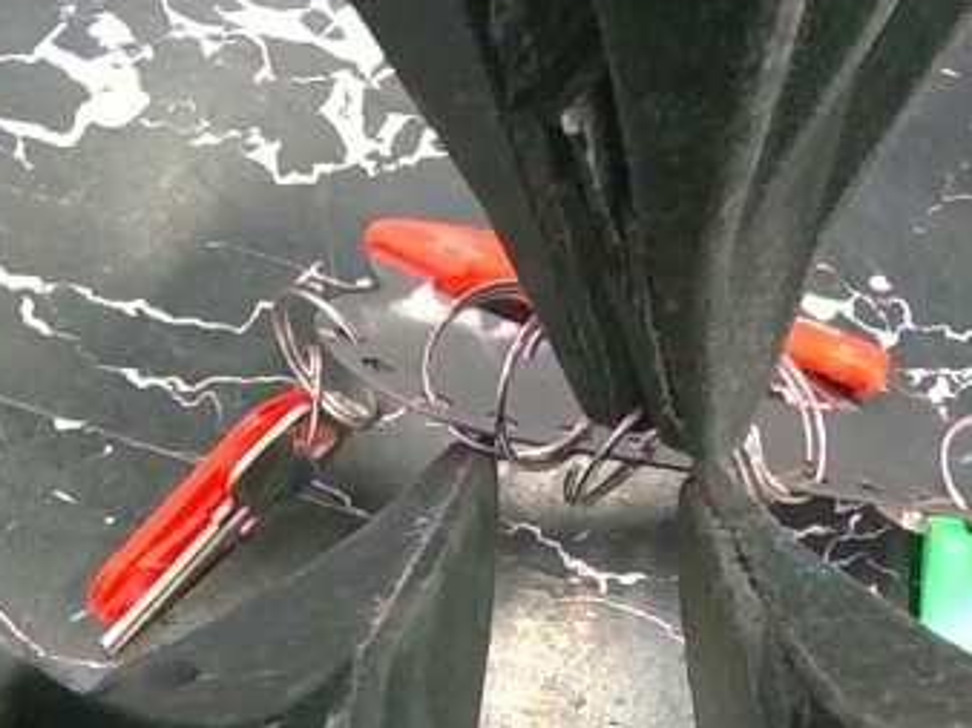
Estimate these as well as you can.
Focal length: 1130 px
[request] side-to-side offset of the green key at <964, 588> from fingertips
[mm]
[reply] 80 millimetres to the right
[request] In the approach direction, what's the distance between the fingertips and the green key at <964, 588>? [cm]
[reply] 2.9 centimetres
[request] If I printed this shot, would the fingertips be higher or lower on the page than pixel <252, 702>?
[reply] higher
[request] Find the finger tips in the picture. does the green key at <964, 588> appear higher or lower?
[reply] lower
